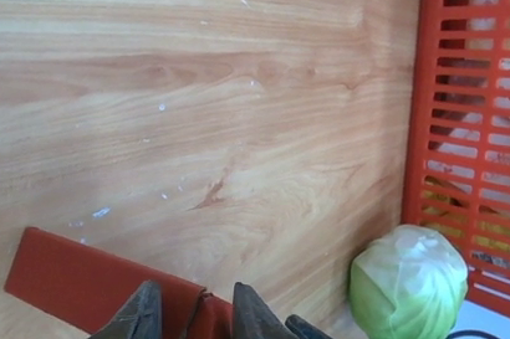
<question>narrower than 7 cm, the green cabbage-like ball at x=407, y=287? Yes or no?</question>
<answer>no</answer>
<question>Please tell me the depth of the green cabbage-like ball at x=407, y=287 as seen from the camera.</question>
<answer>It's roughly 0.397 m from the lens.</answer>
